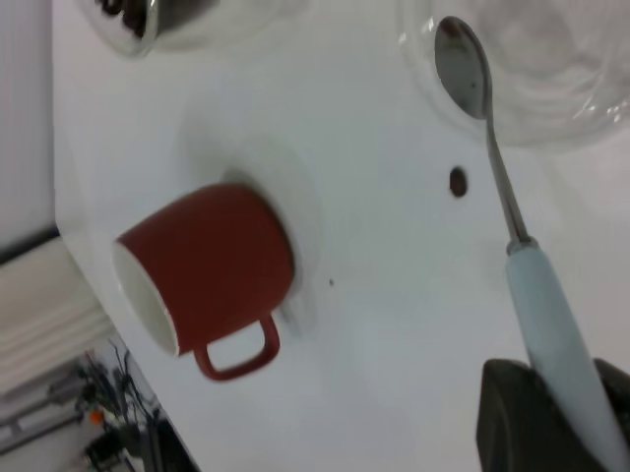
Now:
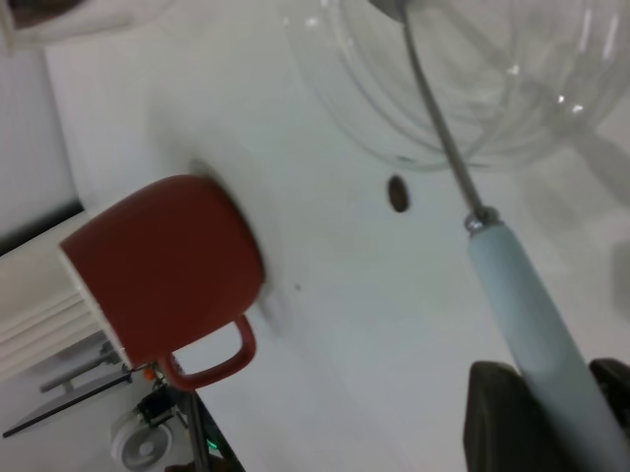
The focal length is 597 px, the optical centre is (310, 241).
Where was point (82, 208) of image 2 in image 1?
[57, 234]
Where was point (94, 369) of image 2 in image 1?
[42, 410]
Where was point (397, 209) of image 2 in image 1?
[455, 194]
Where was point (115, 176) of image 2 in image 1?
[119, 195]
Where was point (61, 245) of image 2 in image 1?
[120, 240]
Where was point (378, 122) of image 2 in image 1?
[447, 120]
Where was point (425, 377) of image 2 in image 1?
[462, 349]
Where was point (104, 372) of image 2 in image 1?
[53, 412]
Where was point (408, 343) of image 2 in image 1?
[448, 319]
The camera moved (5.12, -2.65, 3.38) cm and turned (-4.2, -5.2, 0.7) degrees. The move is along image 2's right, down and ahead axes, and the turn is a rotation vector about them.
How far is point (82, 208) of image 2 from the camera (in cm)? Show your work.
In image 1: (57, 234)
Lens distortion: small
Without the rotation = (57, 234) rotated by (4.2, 5.2, -0.7) degrees = (118, 194)
Parallax in x = 118 - 82 = 36 px
Pixels from centre = 118 - 310 = -192 px
Depth = (focal length * move right - pixels from centre * move ahead) / parallax = (597 * 5.12 - (-192) * 3.38) / 36 = (3056.64 - (-648.96)) / 36 = 3705.6 / 36 = 102.9 cm
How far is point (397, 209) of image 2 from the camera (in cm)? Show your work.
In image 1: (455, 194)
Lens distortion: small
Without the rotation = (455, 194) rotated by (4.2, 5.2, -0.7) degrees = (515, 146)
Parallax in x = 515 - 397 = 118 px
Pixels from centre = 515 - 310 = 205 px
Depth = (focal length * move right - pixels from centre * move ahead) / parallax = (597 * 5.12 - 205 * 3.38) / 118 = (3056.64 - 692.9) / 118 = 2363.74 / 118 = 20.0 cm
